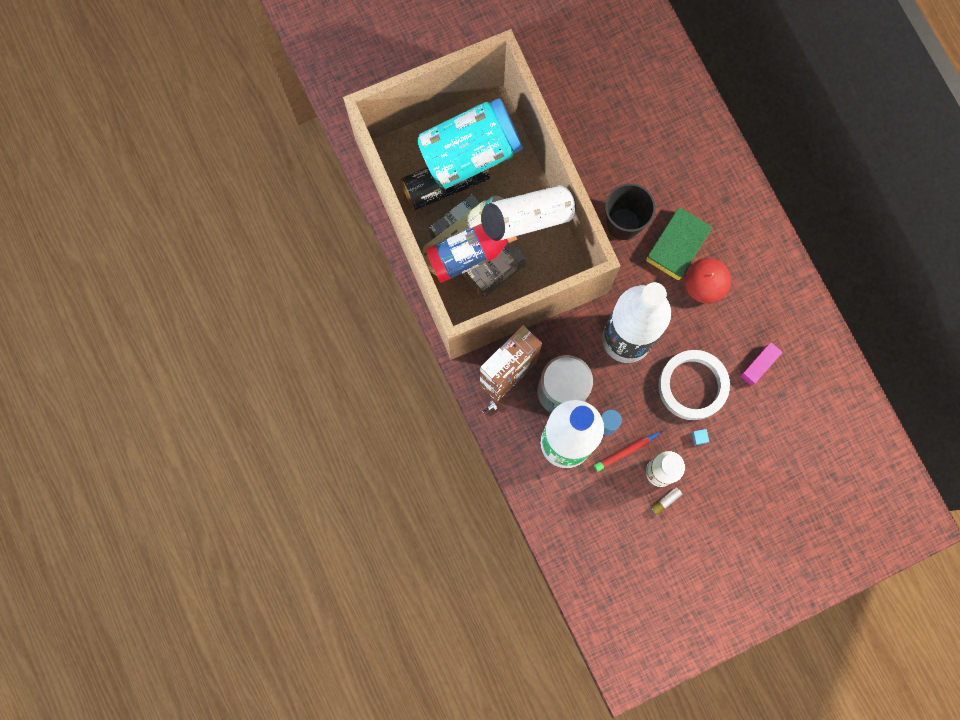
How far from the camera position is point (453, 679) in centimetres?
261.1

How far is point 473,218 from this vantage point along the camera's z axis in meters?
1.808

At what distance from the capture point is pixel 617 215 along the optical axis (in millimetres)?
1923

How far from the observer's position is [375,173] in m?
1.781

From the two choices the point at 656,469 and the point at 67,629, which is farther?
the point at 67,629

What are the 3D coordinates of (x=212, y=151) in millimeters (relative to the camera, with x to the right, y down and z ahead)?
(-598, -466, 2805)

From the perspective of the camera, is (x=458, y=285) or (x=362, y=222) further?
(x=362, y=222)

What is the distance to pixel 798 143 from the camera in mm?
2202

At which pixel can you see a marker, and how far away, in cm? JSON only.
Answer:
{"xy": [625, 451], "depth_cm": 185.4}

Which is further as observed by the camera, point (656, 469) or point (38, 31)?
point (38, 31)

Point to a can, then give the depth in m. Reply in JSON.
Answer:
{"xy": [564, 381], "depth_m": 1.772}

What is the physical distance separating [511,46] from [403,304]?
1029mm

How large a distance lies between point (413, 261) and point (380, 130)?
10.73 inches

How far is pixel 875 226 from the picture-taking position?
205.8cm

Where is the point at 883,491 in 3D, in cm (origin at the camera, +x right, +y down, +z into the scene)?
(59.7, 19.4, 185.5)

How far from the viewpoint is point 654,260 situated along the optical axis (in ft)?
6.196

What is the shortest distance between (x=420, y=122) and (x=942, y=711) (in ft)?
5.421

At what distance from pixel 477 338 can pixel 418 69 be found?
1.288ft

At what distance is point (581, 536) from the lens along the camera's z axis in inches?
72.60
